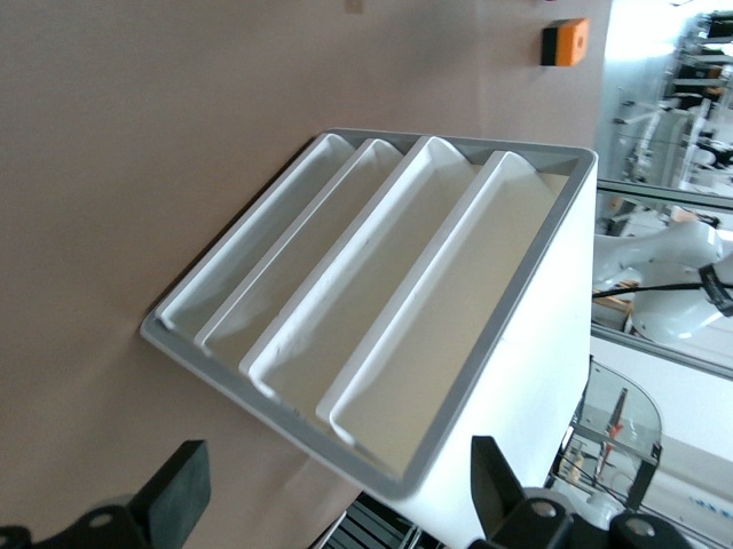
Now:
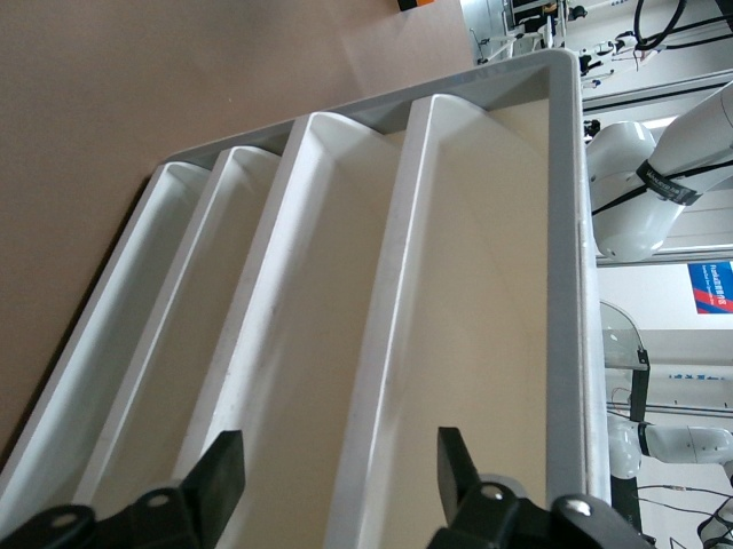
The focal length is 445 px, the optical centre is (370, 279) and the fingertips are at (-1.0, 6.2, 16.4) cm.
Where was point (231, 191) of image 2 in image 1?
[364, 166]
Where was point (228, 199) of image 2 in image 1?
[360, 170]
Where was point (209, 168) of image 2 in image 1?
[355, 147]
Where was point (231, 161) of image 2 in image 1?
[371, 148]
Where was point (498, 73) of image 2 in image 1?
[550, 152]
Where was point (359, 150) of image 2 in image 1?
[452, 168]
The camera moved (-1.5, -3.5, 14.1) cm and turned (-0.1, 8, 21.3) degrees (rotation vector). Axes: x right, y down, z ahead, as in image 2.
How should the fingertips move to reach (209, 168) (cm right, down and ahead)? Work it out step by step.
In image 1: (355, 147)
Lens distortion: small
Without the rotation = (355, 147) rotated by (0.1, -8, -21.3) degrees = (245, 170)
Parallax in x = 245 - 209 = 36 px
Pixels from centre = 245 - 370 = -125 px
Depth = (focal length * move right - pixels from centre * move ahead) / parallax = (445 * (-1.5) - (-125) * 14.1) / 36 = (-667.5 - (-1762.5)) / 36 = 1095 / 36 = 30.4 cm
Right of the camera = (x - centre x) * depth / focal length = (209 - 370) * 30.4 / 445 = -11.0 cm
Down from the camera = (y - centre y) * depth / focal length = (168 - 279) * 30.4 / 445 = -7.6 cm
Offset = (right, down, depth) - fingertips = (-11.0, -7.6, 30.4) - (-1.0, 6.2, 16.4) = (-10.0, -13.8, 14.0) cm
Between the fingers? no
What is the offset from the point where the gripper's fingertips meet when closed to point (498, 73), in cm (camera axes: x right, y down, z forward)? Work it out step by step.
In image 1: (550, 152)
Lens distortion: small
Without the rotation = (550, 152) rotated by (0.1, -8, -21.3) degrees = (427, 112)
Parallax in x = 427 - 498 = -71 px
Pixels from centre = 427 - 370 = 57 px
Depth = (focal length * move right - pixels from centre * move ahead) / parallax = (445 * (-1.5) - 57 * 14.1) / (-71) = (-667.5 - 803.7) / (-71) = -1471.2 / (-71) = 20.7 cm
Right of the camera = (x - centre x) * depth / focal length = (498 - 370) * 20.7 / 445 = 6.0 cm
Down from the camera = (y - centre y) * depth / focal length = (73 - 279) * 20.7 / 445 = -9.6 cm
Offset = (right, down, depth) - fingertips = (6.0, -9.6, 20.7) - (-1.0, 6.2, 16.4) = (7.0, -15.8, 4.3) cm
Between the fingers? no
